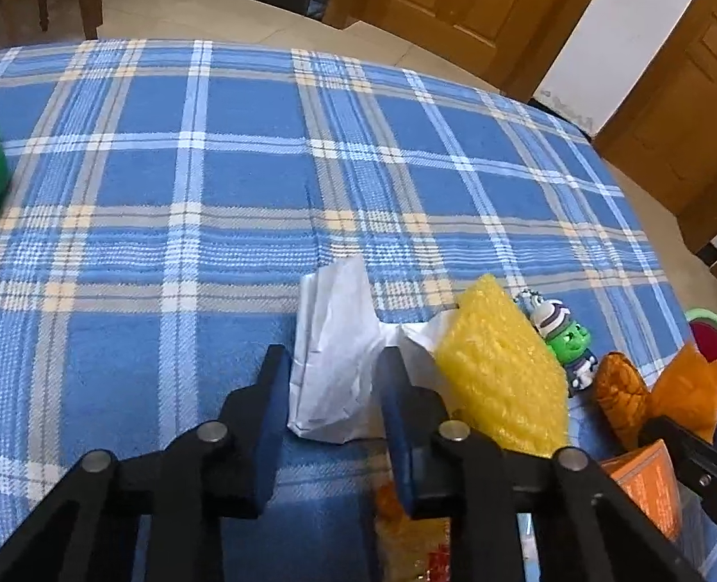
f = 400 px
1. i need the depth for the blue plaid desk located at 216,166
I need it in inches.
6.5 in
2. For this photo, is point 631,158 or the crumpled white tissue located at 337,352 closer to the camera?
the crumpled white tissue located at 337,352
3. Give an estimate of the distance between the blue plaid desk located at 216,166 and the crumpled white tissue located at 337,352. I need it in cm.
10.5 cm
